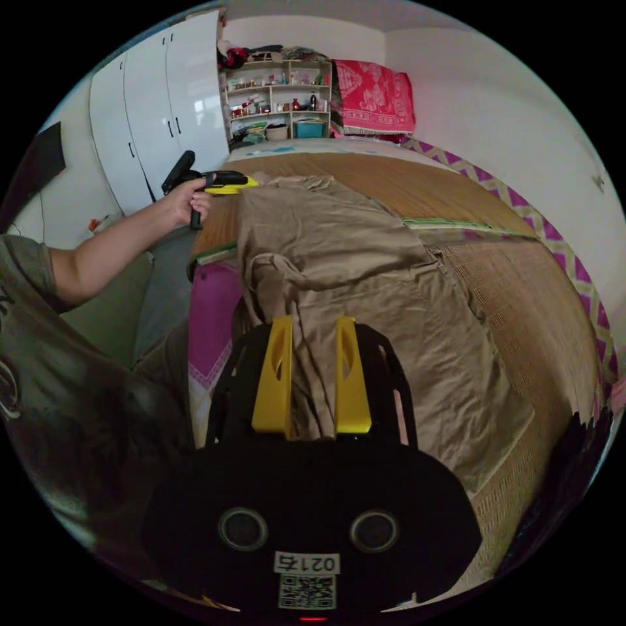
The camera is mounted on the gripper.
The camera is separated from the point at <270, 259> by 0.293 metres.
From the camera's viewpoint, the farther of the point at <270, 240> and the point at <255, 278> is the point at <270, 240>.
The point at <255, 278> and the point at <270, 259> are 0.040 metres apart.
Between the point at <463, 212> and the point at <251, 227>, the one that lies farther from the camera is the point at <463, 212>.
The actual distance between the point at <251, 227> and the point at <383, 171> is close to 0.752 metres.
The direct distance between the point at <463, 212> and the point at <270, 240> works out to 0.752 metres.
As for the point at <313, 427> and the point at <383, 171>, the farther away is the point at <383, 171>.
